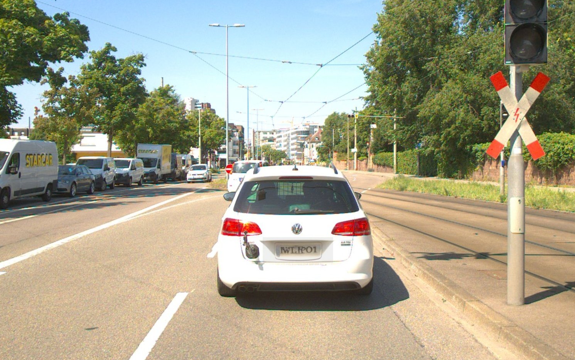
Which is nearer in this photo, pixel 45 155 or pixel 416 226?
pixel 416 226

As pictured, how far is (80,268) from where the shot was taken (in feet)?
29.9

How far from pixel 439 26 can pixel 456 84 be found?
4.65 m

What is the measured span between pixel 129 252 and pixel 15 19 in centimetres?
1900

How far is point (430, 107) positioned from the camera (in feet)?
147

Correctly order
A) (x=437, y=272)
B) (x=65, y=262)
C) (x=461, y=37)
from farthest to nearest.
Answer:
(x=461, y=37), (x=65, y=262), (x=437, y=272)

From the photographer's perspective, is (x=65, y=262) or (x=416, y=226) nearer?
(x=65, y=262)

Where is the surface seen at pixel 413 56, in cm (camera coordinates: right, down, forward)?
(979, -914, 4786)

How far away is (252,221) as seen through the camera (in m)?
6.05

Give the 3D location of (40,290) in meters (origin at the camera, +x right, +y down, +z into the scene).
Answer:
(-3.01, 1.28, 7.63)

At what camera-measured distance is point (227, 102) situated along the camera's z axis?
41.2m

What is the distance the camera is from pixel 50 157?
87.4 ft

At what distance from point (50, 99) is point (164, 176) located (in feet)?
56.4

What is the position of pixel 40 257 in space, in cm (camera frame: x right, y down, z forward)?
(-409, 121, 1034)

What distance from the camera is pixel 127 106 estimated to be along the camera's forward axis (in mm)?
47528

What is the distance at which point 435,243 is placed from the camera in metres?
11.0

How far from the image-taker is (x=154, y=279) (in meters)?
8.35

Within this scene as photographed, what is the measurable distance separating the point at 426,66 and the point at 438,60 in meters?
1.98

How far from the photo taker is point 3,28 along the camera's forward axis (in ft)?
87.7

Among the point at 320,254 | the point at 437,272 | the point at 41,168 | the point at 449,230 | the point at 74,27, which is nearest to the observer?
the point at 320,254

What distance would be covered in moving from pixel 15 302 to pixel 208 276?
8.06 ft

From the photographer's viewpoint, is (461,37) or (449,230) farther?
(461,37)

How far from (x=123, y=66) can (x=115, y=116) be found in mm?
4322
